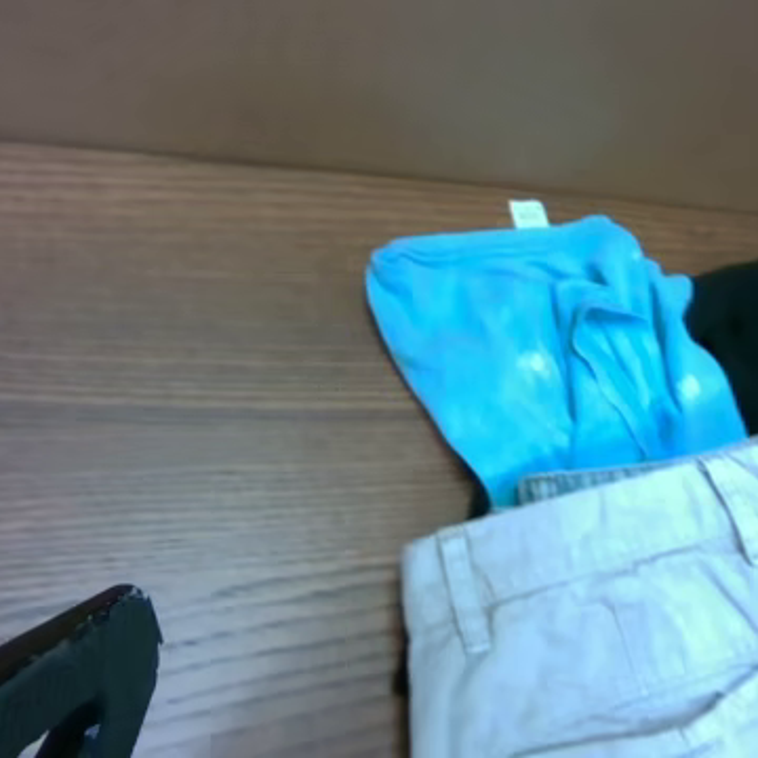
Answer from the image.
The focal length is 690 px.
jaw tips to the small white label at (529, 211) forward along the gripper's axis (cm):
41.6
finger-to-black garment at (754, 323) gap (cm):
39.9
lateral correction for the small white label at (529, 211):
right
